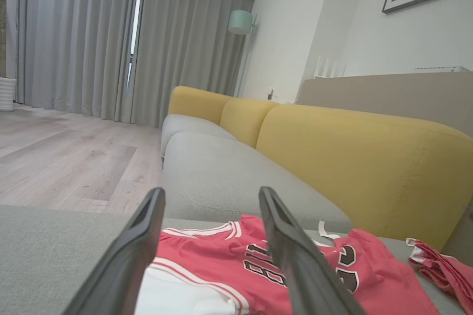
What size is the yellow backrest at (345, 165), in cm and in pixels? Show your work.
Physical size ≈ 109.8 cm
Opposite edges: (256, 145), (472, 194)
Size in pixels = √((472 − 256)² + (194 − 145)²) = 221 px
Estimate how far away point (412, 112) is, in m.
0.982
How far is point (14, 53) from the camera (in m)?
2.912
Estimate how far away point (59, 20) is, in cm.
292.0
